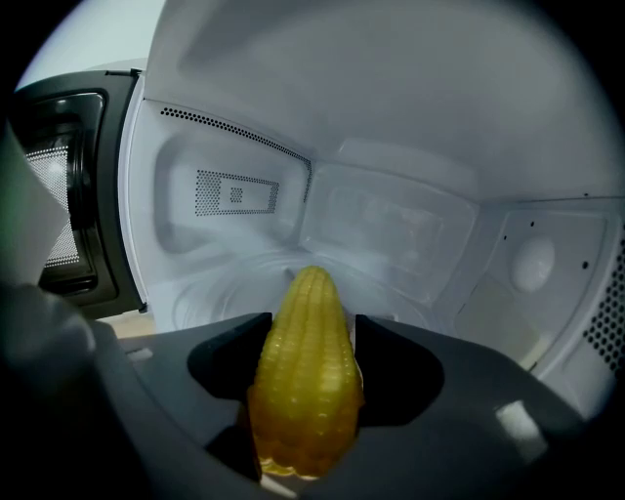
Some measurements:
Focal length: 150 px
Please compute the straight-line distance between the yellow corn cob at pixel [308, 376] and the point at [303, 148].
about 258 mm

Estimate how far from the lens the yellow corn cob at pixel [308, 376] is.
about 54 mm

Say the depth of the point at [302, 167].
about 251 mm

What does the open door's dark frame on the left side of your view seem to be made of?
Black plastic

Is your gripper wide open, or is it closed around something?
Closed around something

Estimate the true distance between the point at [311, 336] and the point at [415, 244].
about 218 mm

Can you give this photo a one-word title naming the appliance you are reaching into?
Microwave

